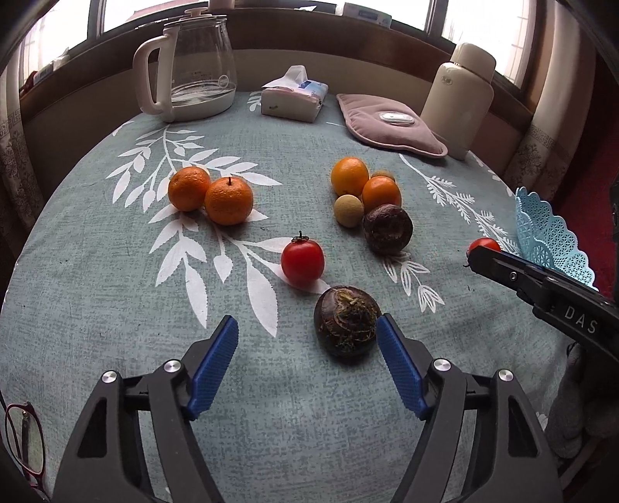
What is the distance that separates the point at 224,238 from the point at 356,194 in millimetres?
123

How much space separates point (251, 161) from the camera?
24.2cm

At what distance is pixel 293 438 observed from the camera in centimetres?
9.7

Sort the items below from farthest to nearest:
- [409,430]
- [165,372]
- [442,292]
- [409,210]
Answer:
1. [409,210]
2. [442,292]
3. [409,430]
4. [165,372]

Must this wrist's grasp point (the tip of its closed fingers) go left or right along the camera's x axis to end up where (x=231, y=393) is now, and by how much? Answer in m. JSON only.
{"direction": "left", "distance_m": 0.041}

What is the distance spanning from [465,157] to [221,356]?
21.12 inches

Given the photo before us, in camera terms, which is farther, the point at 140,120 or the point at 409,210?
the point at 140,120

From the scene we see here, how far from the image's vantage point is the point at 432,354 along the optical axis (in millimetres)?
138

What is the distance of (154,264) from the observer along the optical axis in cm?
14.9

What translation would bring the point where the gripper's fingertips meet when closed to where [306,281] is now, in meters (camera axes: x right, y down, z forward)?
(0.000, -0.018, 0.023)

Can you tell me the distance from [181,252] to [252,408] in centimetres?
11.9

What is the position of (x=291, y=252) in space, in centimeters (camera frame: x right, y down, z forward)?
(-1.0, -0.2, 14.9)

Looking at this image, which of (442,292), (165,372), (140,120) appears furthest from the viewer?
(140,120)

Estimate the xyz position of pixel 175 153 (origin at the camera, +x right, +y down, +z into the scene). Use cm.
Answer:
(-15.9, -12.3, 23.7)

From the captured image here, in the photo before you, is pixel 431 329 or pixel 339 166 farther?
pixel 339 166

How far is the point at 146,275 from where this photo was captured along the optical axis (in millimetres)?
143

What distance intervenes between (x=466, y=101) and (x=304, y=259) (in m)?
0.425

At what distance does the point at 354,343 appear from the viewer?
0.123 m

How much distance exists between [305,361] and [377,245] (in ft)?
0.333

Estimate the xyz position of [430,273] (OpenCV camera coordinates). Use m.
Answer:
(0.103, 0.015, 0.181)

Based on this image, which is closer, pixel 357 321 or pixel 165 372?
pixel 165 372

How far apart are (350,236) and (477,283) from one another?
13.3cm

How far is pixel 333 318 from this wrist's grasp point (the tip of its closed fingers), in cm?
1.5

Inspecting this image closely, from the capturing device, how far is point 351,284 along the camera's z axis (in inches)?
6.53

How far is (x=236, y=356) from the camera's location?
0.399 ft

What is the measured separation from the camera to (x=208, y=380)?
0.074 metres

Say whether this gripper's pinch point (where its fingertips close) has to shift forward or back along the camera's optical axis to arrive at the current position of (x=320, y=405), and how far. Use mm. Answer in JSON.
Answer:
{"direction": "back", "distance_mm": 20}
